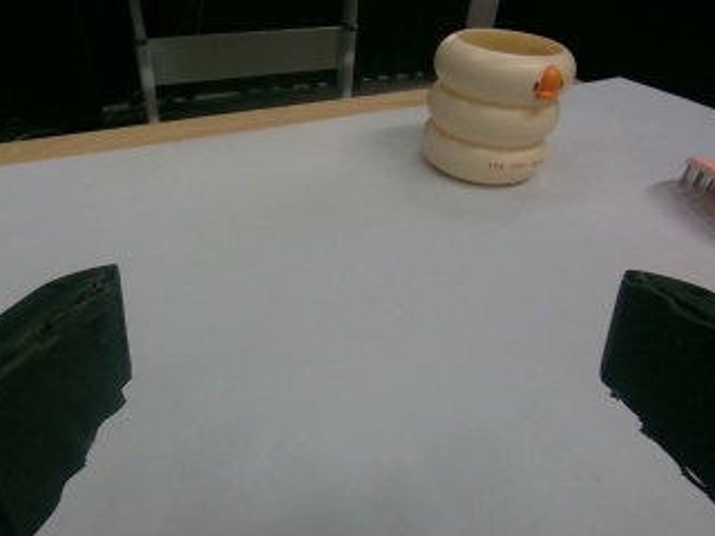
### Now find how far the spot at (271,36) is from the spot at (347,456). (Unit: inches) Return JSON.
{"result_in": 69}

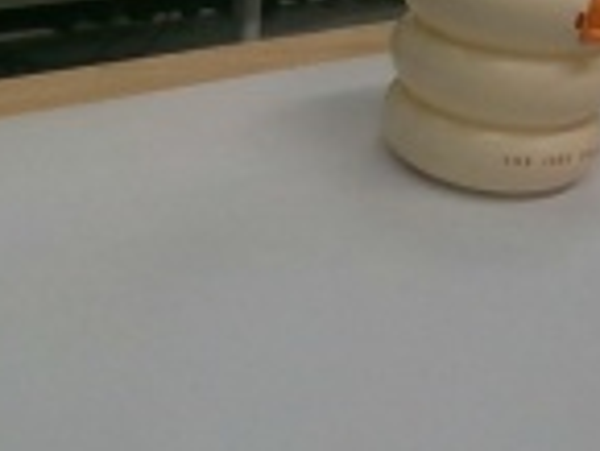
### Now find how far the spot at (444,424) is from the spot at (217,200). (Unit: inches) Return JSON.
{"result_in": 6}

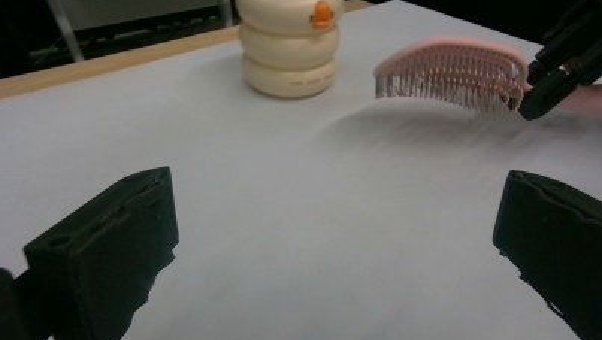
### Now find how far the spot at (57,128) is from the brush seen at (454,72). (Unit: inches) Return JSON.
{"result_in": 13}

